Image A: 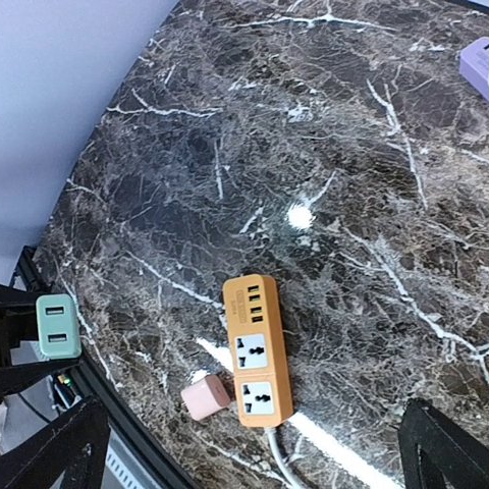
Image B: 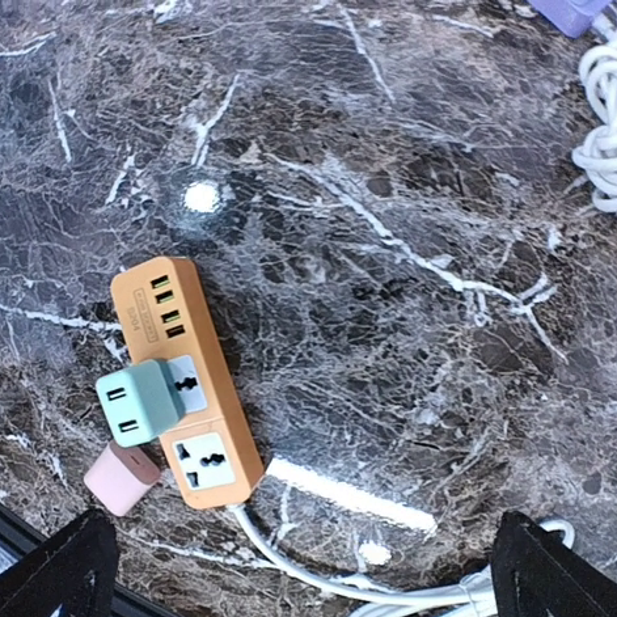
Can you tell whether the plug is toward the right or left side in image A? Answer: left
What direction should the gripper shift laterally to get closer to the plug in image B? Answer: left
